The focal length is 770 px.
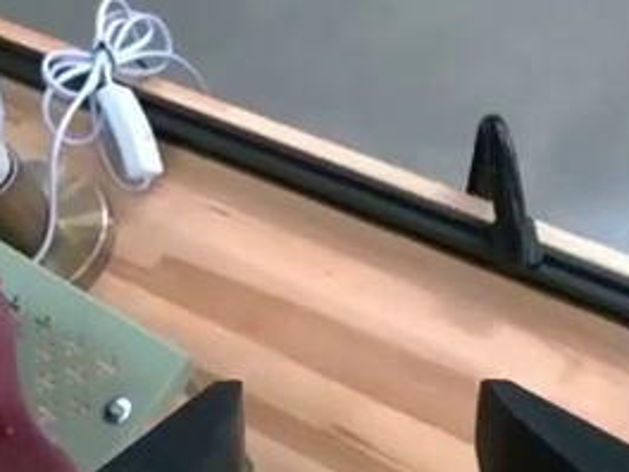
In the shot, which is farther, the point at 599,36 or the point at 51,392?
the point at 599,36

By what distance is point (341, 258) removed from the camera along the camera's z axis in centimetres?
45.3

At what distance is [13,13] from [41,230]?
1490 millimetres

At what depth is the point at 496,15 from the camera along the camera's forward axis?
1634 millimetres

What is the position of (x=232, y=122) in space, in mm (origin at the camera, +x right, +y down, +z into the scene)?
(-52, -71, 494)

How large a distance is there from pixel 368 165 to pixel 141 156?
138 millimetres

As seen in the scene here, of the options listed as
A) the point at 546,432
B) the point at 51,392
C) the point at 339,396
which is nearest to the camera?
the point at 546,432

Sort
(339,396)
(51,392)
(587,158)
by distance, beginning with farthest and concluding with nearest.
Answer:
(587,158) → (339,396) → (51,392)

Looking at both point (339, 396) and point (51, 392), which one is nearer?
point (51, 392)

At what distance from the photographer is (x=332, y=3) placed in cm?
169.1

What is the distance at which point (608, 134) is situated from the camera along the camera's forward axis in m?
1.461

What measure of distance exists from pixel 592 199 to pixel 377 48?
53.2cm

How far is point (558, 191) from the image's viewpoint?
1.404m

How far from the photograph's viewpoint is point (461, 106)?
1521 millimetres

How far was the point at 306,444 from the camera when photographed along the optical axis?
1.316 feet

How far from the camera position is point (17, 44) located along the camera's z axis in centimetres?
54.5

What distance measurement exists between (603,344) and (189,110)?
28.7 cm

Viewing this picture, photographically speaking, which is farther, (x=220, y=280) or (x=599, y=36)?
(x=599, y=36)

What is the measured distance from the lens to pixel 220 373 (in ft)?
1.392

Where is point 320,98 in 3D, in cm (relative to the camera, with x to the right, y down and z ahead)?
(1.1, -27.1, 155.9)

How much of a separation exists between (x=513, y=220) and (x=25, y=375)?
26.2 cm

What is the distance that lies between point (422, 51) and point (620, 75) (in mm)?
387

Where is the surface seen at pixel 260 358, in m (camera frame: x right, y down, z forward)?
(-0.030, 0.068, 0.427)
